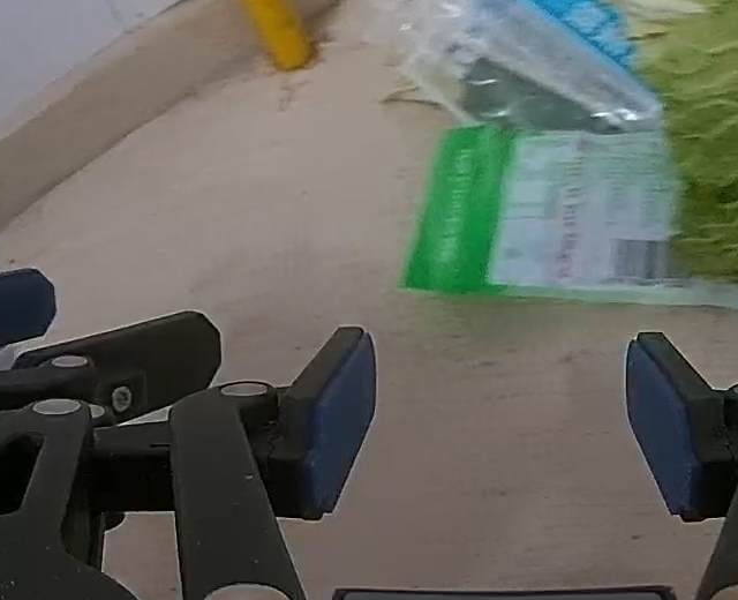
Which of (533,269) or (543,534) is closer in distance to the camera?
(543,534)

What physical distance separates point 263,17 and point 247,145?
65 millimetres

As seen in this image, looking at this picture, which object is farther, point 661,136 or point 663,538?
point 661,136

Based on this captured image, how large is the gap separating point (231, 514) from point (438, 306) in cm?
22.2

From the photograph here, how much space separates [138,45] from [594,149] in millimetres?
245

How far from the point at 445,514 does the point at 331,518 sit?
0.036 m

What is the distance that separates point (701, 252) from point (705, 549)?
9.1cm

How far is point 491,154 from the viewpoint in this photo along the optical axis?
0.294 m

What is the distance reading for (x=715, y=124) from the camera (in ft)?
0.811

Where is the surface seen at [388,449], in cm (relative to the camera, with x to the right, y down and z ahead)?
(0.5, 4.7, 26.6)

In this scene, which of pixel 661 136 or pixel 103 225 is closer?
pixel 661 136

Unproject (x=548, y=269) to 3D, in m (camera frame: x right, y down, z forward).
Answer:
(0.056, -0.009, 0.267)

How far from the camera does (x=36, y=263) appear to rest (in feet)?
1.294

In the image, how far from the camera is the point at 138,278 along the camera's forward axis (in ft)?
1.182

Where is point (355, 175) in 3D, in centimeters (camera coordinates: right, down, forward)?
(-0.6, -5.0, 35.0)

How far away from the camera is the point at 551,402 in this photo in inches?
10.01

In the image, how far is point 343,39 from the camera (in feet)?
1.366

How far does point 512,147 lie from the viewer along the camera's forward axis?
0.293 m

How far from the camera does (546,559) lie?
8.85 inches

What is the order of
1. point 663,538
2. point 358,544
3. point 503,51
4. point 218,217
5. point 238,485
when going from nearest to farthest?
1. point 238,485
2. point 663,538
3. point 358,544
4. point 503,51
5. point 218,217

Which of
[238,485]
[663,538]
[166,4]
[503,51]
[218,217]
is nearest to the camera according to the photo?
[238,485]

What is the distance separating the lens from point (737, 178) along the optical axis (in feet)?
0.795

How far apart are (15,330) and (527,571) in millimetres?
149
